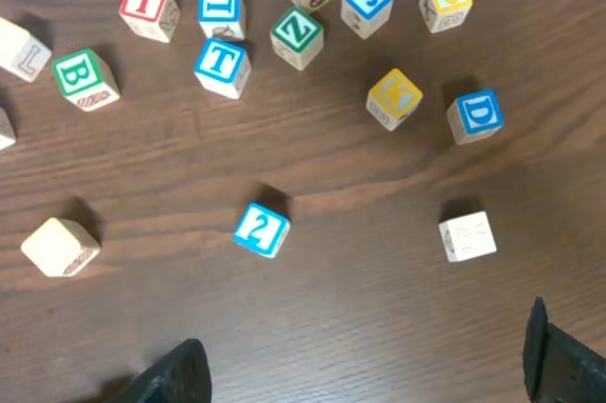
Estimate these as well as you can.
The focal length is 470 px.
> Going by the photo, to move the pale-sided cube @ (6, 43) to where the yellow-faced cube @ (393, 100) is, would you go right or left?
Right
> Is the yellow-faced cube @ (393, 100) narrow enough to grasp if the fingers open to 6 cm? (yes/no)
Yes
